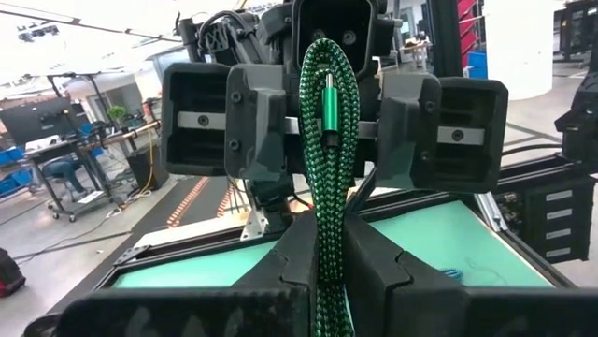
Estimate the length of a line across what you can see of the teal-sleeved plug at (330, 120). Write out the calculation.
True size ≈ 2.9 cm
Endpoints: (330, 74), (330, 146)
Apparent size = 146 − 74 = 72 px
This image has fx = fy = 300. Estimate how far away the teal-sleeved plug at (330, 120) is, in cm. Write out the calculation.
Distance from the camera = focal length × true size ÷ apparent size = 300 × 2.9 ÷ 72 = 12.1 cm
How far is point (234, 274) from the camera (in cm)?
59.4
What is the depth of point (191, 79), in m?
0.16
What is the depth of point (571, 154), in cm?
58.8
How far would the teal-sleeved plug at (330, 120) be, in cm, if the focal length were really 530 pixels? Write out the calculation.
Distance from the camera = focal length × true size ÷ apparent size = 530 × 2.9 ÷ 72 = 21.3 cm
